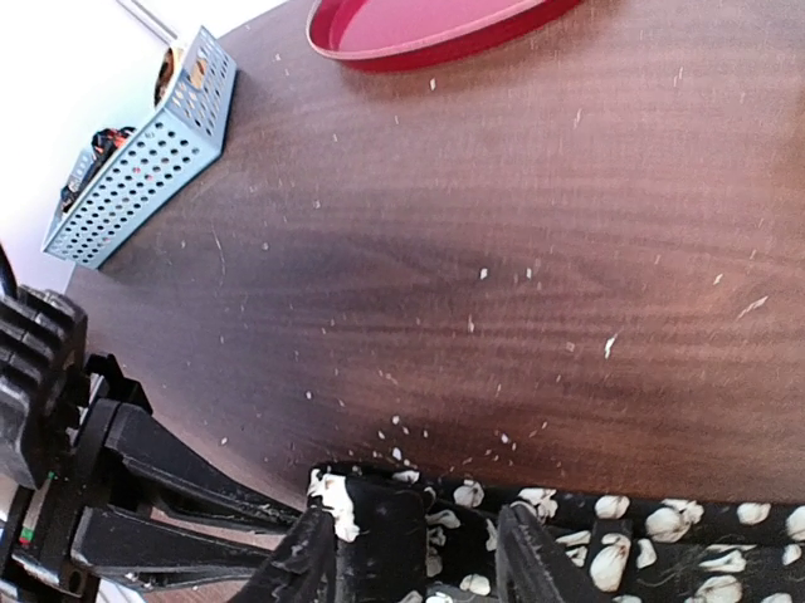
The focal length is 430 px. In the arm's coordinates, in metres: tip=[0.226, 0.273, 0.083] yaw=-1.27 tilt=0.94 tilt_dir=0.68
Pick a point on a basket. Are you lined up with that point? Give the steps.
Basket: at (180, 138)
Where the gripper would land if it went straight down: (497, 509)
Offset right in the picture ≈ -0.246 m
Offset up in the picture ≈ 0.292 m
Picture right, in the arm's axes = (cos(yaw), sin(yaw)) = (cos(-1.27), sin(-1.27)) = (0.296, -0.955)
Picture up, in the arm's axes = (-sin(yaw), cos(yaw)) = (0.955, 0.296)
Move = offset right × picture right + offset up × picture up = -0.246 × (0.296, -0.955) + 0.292 × (0.955, 0.296) = (0.206, 0.321) m
Target = tip + move = (0.226, 0.273) + (0.206, 0.321) = (0.432, 0.594) m
Length of the move = √(0.206² + 0.321²) = 0.381 m
Lined up (within 0.02 m)? 0.381 ≥ 0.02, so no
